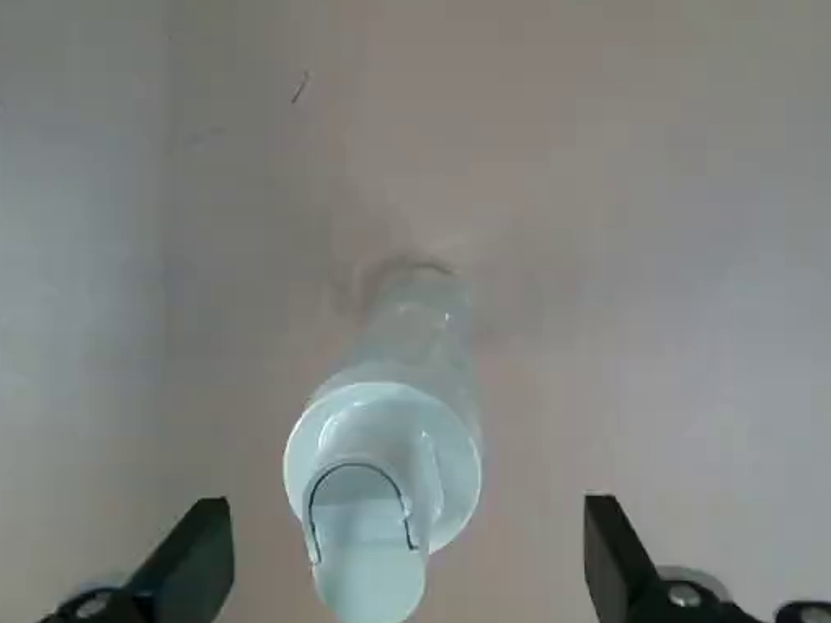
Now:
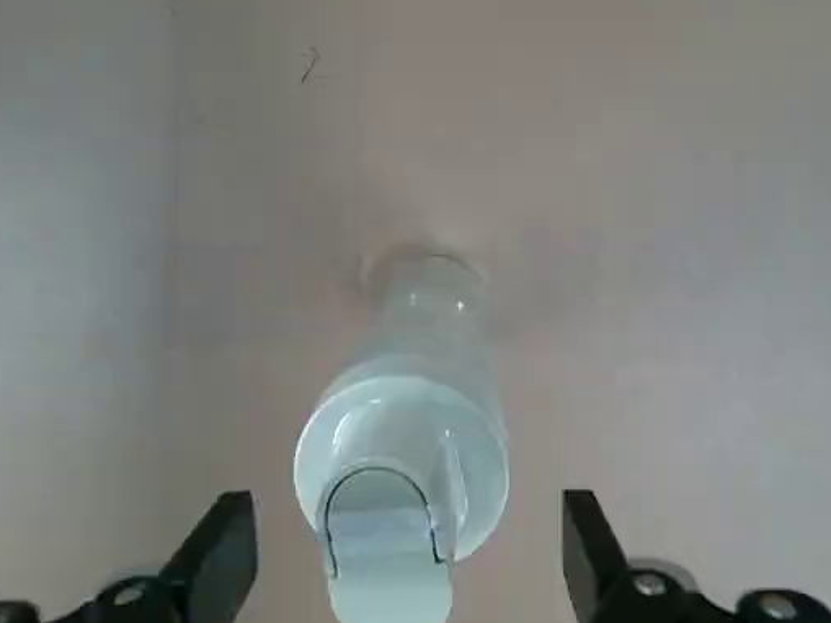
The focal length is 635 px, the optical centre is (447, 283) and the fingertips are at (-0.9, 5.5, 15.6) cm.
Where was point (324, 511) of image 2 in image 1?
[308, 503]
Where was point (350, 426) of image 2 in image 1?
[333, 427]
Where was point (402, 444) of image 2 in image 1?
[379, 442]
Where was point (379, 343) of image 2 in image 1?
[365, 351]
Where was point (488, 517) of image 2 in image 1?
[464, 510]
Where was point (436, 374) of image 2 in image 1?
[415, 379]
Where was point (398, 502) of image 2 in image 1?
[375, 494]
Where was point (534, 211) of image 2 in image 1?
[519, 220]
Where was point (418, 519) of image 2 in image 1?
[393, 509]
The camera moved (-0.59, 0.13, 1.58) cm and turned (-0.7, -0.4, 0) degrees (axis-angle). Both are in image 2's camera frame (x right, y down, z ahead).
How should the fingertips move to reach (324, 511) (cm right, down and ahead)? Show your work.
Same point in image 1: (308, 503)
Lens distortion: small
With the camera's turn undone = (308, 503) rotated by (0.7, 0.4, 0) degrees = (313, 494)
Shift in y = 494 - 511 = -17 px
Pixels from centre = 494 - 283 = 211 px
Depth = (focal length * move down - pixels from centre * move ahead) / shift = (635 * 0.13 - 211 * 1.58) / (-17) = (82.55 - 333.38) / (-17) = -250.83 / (-17) = 14.8 cm
Right of the camera = (x - centre x) * depth / focal length = (324 - 447) * 14.8 / 635 = -2.9 cm
Down from the camera = (y - centre y) * depth / focal length = (511 - 283) * 14.8 / 635 = 5.3 cm
Offset = (right, down, depth) - fingertips = (-2.9, 5.3, 14.8) - (-0.9, 5.5, 15.6) = (-2.0, -0.2, -0.8) cm
Would the fingertips close on that exact spot? maybe
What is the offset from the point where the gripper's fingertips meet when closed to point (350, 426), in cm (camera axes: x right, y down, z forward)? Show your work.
Same point in image 1: (333, 427)
Lens distortion: small
With the camera's turn undone = (333, 427) rotated by (0.7, 0.4, 0) degrees = (338, 419)
Shift in x = 338 - 350 = -12 px
Pixels from centre = 338 - 447 = -109 px
Depth = (focal length * move right - pixels from centre * move ahead) / shift = (635 * (-0.59) - (-109) * 1.58) / (-12) = (-374.65 - (-172.22)) / (-12) = -202.43 / (-12) = 16.9 cm
Right of the camera = (x - centre x) * depth / focal length = (350 - 447) * 16.9 / 635 = -2.6 cm
Down from the camera = (y - centre y) * depth / focal length = (426 - 283) * 16.9 / 635 = 3.8 cm
Offset = (right, down, depth) - fingertips = (-2.6, 3.8, 16.9) - (-0.9, 5.5, 15.6) = (-1.7, -1.7, 1.3) cm
Would the fingertips close on that exact spot? no
